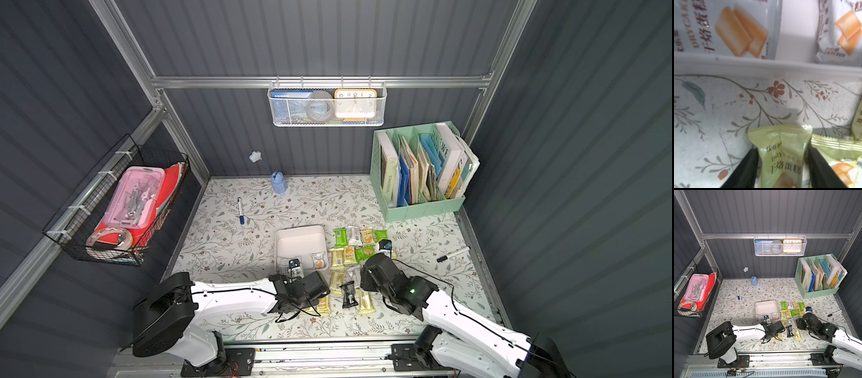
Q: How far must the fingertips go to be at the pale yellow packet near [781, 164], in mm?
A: 10
